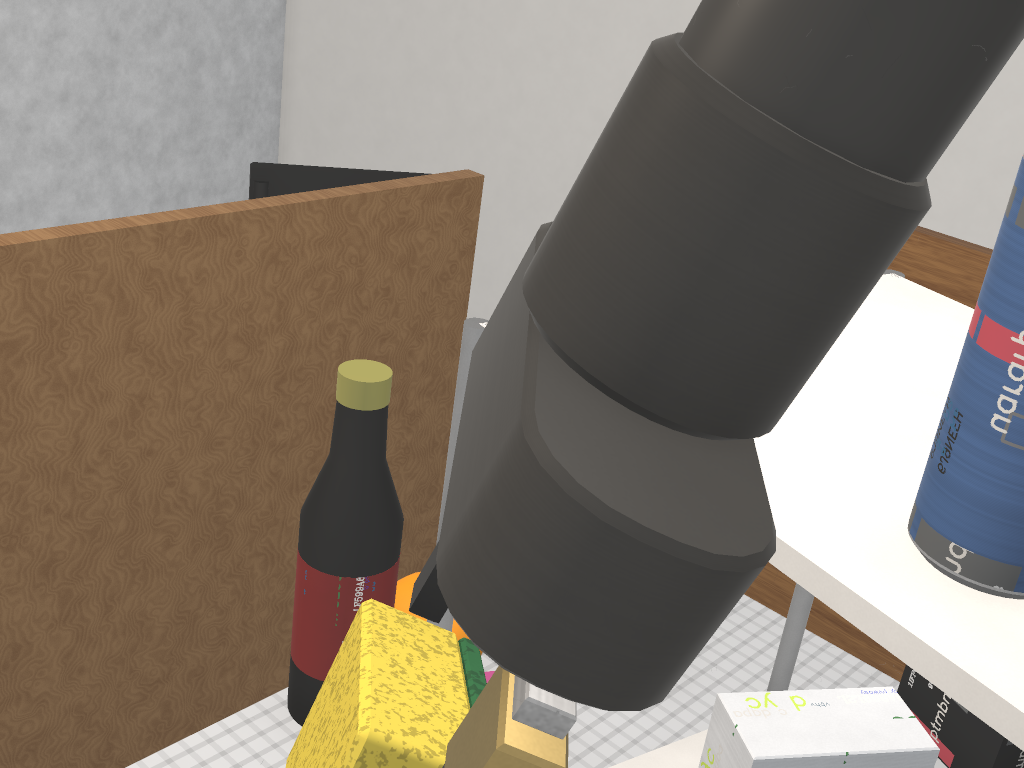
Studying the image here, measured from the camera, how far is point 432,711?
0.284m

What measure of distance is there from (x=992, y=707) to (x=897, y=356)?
9.90 inches

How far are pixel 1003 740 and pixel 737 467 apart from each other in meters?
0.607

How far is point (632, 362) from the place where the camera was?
21.5 cm

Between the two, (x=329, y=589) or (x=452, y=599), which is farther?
(x=329, y=589)

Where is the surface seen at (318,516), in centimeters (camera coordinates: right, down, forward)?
(-10.9, 7.5, 67.9)

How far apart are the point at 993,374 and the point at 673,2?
109.93 inches

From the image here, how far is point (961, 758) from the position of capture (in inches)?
30.21

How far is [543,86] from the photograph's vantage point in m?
3.226

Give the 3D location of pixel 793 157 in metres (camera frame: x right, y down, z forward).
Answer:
(0.045, -0.037, 0.195)

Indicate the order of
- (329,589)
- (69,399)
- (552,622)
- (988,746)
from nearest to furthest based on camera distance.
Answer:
(552,622)
(329,589)
(988,746)
(69,399)

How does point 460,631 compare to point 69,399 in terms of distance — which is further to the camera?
point 69,399

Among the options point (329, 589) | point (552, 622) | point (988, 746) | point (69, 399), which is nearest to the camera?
point (552, 622)

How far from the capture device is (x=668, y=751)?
2.442 feet

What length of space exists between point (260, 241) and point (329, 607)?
0.312m

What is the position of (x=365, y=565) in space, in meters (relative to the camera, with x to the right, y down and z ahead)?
(-0.083, 0.103, 0.684)

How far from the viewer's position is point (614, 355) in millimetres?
216

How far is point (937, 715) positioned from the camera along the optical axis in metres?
0.786

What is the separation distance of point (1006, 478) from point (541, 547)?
0.706 feet

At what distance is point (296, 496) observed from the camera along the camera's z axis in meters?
1.017

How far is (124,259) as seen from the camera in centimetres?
80.6

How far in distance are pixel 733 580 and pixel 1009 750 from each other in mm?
637

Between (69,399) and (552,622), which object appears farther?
(69,399)
